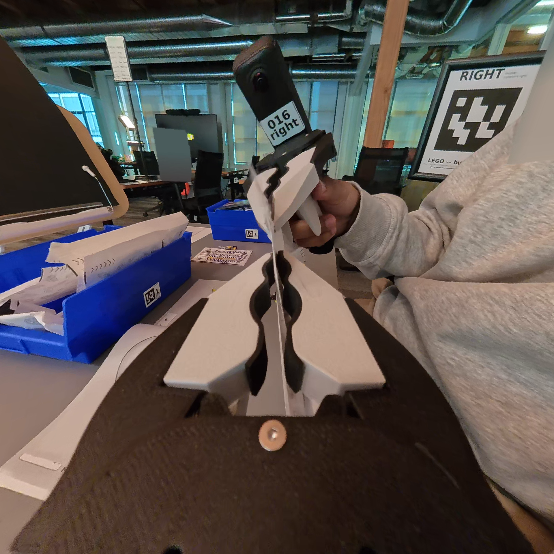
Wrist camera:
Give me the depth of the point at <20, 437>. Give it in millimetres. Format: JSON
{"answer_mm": 222}
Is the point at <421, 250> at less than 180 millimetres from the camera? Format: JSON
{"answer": false}
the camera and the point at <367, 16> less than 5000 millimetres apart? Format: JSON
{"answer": true}
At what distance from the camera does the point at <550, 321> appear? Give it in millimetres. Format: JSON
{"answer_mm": 156}
